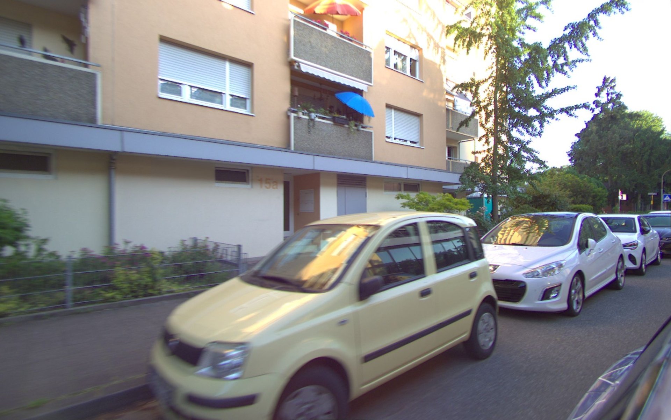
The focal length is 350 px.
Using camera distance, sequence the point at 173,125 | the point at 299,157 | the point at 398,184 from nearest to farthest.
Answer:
1. the point at 173,125
2. the point at 299,157
3. the point at 398,184

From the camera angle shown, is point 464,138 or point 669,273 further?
point 464,138

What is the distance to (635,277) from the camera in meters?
7.79

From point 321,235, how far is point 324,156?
7.49 m

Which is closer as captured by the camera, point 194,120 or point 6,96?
point 6,96

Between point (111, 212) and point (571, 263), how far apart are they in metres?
8.48

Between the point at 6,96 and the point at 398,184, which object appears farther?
the point at 398,184

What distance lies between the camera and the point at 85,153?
729 centimetres

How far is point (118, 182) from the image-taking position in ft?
25.1

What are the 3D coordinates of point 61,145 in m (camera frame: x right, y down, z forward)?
(-5.03, -1.09, 6.47)

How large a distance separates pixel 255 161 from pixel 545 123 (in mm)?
12359

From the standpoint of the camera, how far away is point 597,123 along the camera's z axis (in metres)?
49.5

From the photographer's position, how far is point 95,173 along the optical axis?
7394mm

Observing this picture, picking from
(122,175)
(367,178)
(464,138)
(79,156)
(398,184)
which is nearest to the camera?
(79,156)

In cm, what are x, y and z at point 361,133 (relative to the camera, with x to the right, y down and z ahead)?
(104, -238, 1189)

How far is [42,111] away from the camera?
6.47 metres

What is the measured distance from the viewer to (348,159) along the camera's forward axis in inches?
435

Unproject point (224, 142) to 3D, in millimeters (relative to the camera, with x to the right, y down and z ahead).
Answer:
(-2573, -1466, 8414)

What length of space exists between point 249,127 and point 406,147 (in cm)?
696

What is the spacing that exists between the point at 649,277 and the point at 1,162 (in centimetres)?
1355

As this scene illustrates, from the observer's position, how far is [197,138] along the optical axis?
7.98 metres

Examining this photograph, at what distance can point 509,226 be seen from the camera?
6.40 meters

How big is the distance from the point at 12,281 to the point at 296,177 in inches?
326
